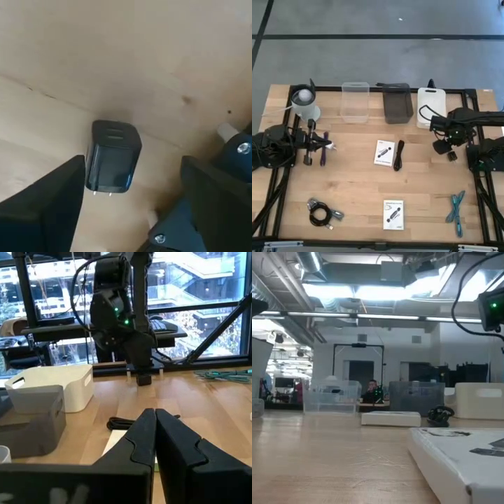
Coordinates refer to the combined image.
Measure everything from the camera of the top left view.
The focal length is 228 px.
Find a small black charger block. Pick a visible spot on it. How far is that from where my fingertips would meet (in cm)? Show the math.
Where the fingertips would meet: pixel (133, 165), depth ≈ 10.9 cm
Small black charger block: pixel (112, 157), depth ≈ 12.8 cm
Forward = object depth − fingertip depth = 12.8 − 10.9 = 1.9 cm
Right of the fingertips ≈ -1.0 cm
Down from the fingertips ≈ -0.1 cm
Total distance = √(forward² + right² + down²) = √(1.9² + (-1.0)² + (-0.1)²) = 2.1 cm
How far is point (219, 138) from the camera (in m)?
0.176
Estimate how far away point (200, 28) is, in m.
0.132
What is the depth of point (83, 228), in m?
0.217
